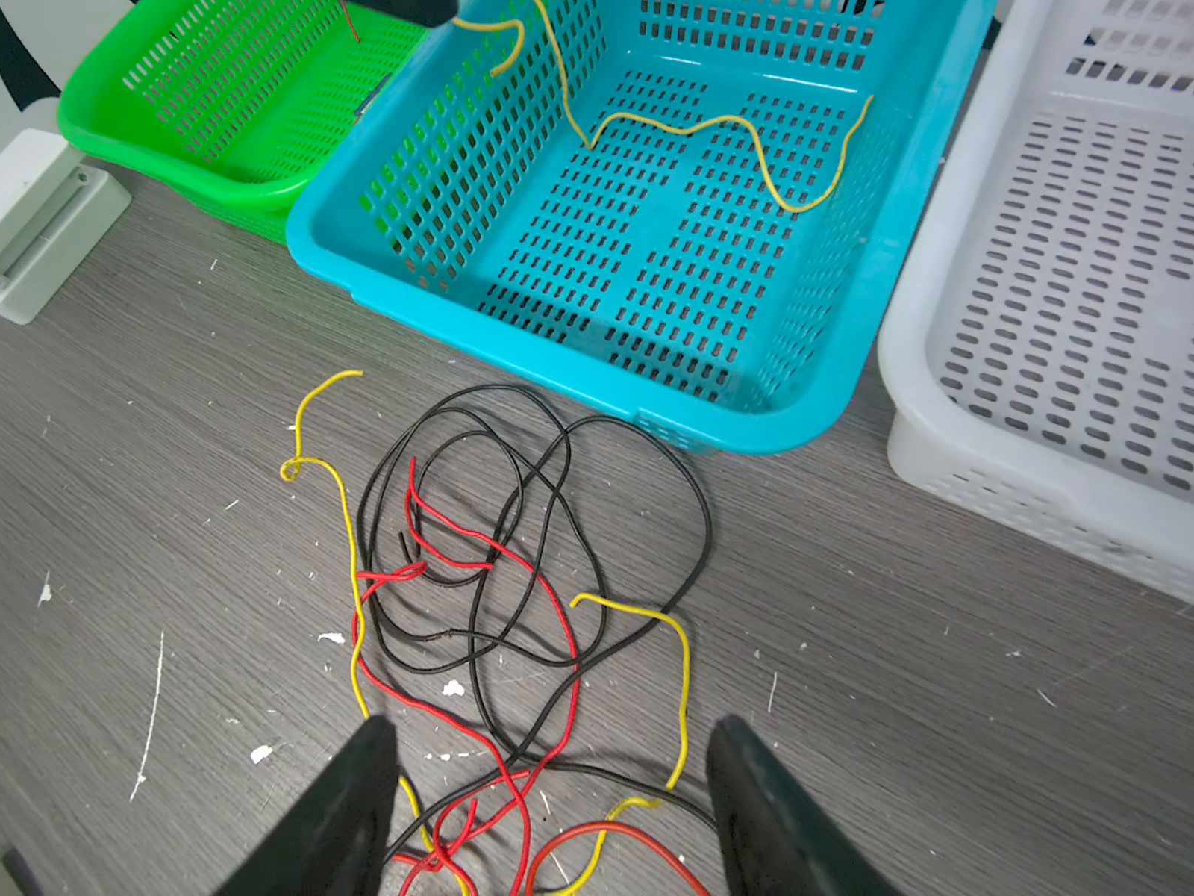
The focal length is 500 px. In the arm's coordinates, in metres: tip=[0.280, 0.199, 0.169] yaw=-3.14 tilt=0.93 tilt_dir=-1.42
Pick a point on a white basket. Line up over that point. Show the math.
White basket: at (1092, 334)
Going straight down, the gripper lands at: (629, 724)
Offset right in the picture ≈ 0.243 m
Offset up in the picture ≈ 0.169 m
Picture right, in the arm's axes = (cos(yaw), sin(yaw)) = (cos(-3.14), sin(-3.14)) = (-1.000, -0.002)
Picture up, in the arm's axes = (-sin(yaw), cos(yaw)) = (0.002, -1.000)
Move = offset right * picture right + offset up * picture up = 0.243 * (-1.000, -0.002) + 0.169 * (0.002, -1.000) = (-0.243, -0.169) m
New position = tip + move = (0.280, 0.199) + (-0.243, -0.169) = (0.037, 0.030) m
Length of the move = sqrt((-0.243)^2 + (-0.169)^2) = 0.296 m
Already lined up (within 0.02 m)? 0.296 >= 0.02, so no
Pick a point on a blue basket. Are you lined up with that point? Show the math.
Blue basket: at (619, 269)
Going straight down, the gripper lands at: (629, 724)
Offset right in the picture ≈ 0.007 m
Offset up in the picture ≈ 0.242 m
Picture right, in the arm's axes = (cos(yaw), sin(yaw)) = (cos(-3.14), sin(-3.14)) = (-1.000, -0.002)
Picture up, in the arm's axes = (-sin(yaw), cos(yaw)) = (0.002, -1.000)
Move = offset right * picture right + offset up * picture up = 0.007 * (-1.000, -0.002) + 0.242 * (0.002, -1.000) = (-0.007, -0.242) m
New position = tip + move = (0.280, 0.199) + (-0.007, -0.242) = (0.273, -0.043) m
Length of the move = sqrt((-0.007)^2 + (-0.242)^2) = 0.242 m
Lined up (within 0.02 m)? 0.242 >= 0.02, so no
